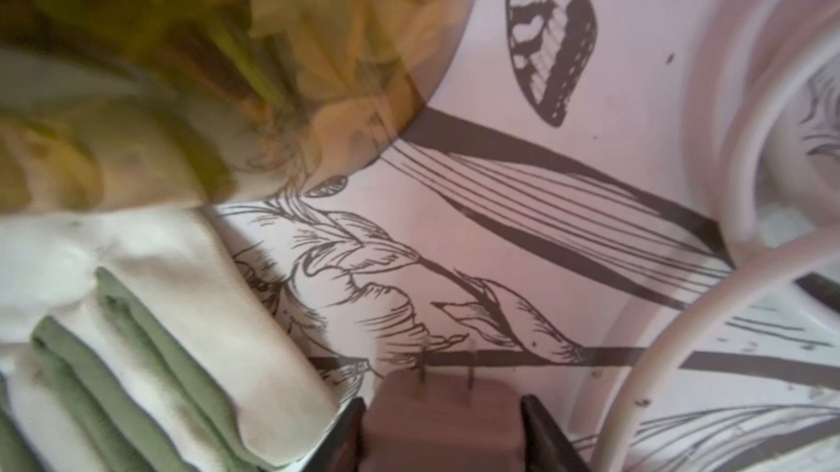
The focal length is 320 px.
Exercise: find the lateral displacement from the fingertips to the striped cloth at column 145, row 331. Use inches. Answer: left: 3.7
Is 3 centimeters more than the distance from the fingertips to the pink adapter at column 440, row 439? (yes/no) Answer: yes
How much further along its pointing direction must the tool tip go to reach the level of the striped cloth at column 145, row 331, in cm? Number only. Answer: 1.3
